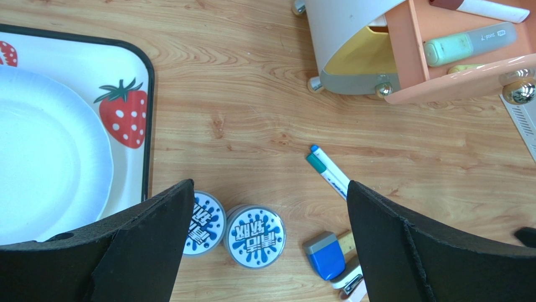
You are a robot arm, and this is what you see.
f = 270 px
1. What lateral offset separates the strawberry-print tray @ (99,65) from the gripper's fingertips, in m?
Left 0.207 m
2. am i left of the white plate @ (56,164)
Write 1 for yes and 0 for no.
0
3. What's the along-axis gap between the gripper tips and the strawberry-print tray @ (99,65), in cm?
20.4 cm
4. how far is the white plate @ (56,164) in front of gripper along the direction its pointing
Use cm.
9.1 cm
